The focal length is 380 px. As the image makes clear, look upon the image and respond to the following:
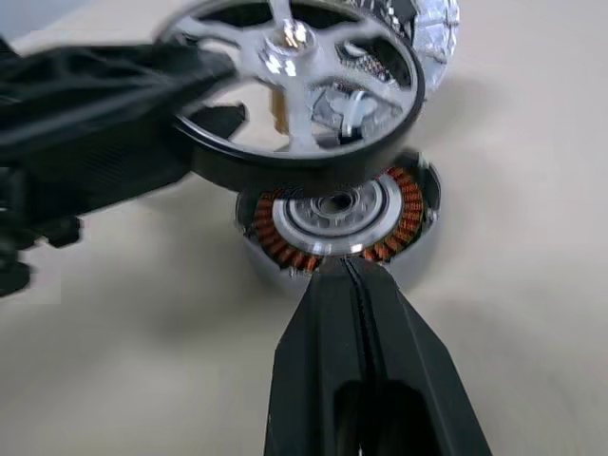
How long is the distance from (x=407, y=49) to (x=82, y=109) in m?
0.100

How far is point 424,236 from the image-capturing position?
0.148m

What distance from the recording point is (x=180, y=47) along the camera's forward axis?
0.093 metres

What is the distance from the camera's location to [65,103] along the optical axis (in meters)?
0.080

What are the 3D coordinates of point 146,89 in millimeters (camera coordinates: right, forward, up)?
(-34, 83, 31)

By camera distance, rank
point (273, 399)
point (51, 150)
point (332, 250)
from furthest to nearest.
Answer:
1. point (332, 250)
2. point (51, 150)
3. point (273, 399)

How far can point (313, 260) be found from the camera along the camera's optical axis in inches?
5.99

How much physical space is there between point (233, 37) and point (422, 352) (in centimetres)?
9.1

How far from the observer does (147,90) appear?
0.082m

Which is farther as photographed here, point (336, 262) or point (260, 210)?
point (260, 210)

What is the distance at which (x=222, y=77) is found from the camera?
0.297ft

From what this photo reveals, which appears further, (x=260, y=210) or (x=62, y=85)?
(x=260, y=210)

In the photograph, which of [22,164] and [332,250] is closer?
[22,164]

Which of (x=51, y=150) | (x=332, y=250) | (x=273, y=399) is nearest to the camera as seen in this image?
(x=273, y=399)

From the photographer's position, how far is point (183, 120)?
3.43 inches

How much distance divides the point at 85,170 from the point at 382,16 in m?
0.156

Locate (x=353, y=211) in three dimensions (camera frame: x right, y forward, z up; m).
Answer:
(0.024, 0.163, 0.008)

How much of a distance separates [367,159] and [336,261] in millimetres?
28

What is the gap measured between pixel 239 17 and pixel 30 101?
6.4cm

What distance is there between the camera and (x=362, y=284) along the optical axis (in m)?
0.076

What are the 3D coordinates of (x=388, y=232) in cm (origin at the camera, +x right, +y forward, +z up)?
(3.6, 15.3, -0.1)

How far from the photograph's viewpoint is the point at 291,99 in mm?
98

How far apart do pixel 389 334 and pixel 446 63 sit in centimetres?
15.5
